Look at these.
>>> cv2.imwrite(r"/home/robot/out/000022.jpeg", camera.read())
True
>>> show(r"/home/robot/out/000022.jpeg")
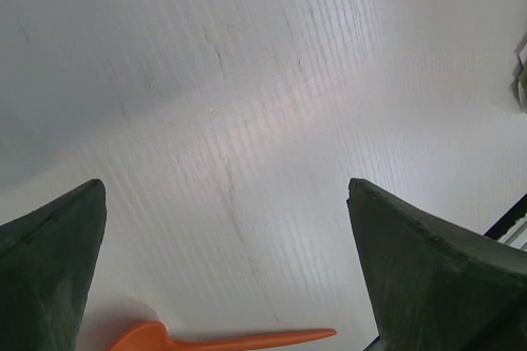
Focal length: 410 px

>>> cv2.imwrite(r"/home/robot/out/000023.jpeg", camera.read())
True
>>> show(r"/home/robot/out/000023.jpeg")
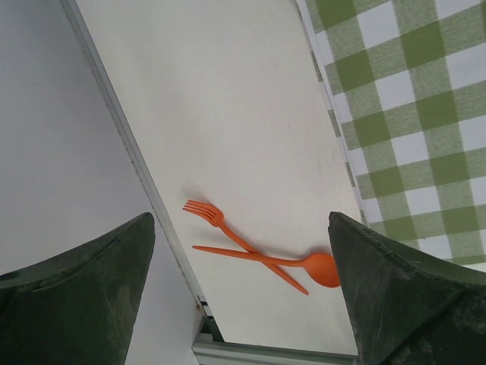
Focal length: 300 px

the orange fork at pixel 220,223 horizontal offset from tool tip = Left 1.0 inches.
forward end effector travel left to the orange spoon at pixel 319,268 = 2.2 inches.
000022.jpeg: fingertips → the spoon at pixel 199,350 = 4.7 inches.
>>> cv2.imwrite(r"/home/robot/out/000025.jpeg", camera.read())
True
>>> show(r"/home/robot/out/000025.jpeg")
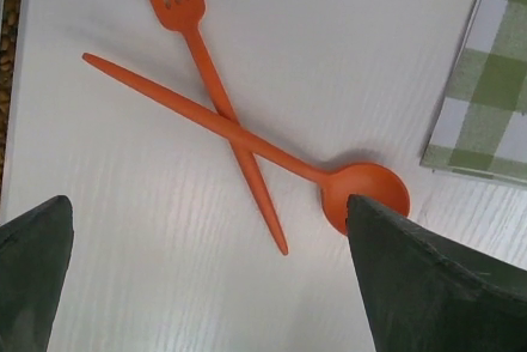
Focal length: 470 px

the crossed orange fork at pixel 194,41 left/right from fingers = Left 0.3 inches.
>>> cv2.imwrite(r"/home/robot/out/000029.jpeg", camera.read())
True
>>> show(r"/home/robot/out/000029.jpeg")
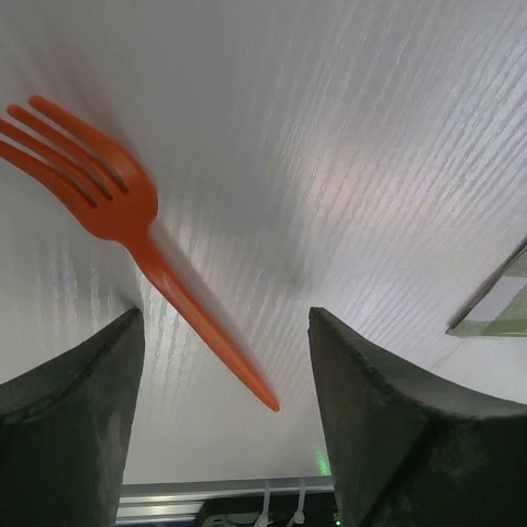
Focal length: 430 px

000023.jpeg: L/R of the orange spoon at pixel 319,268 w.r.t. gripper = Right.
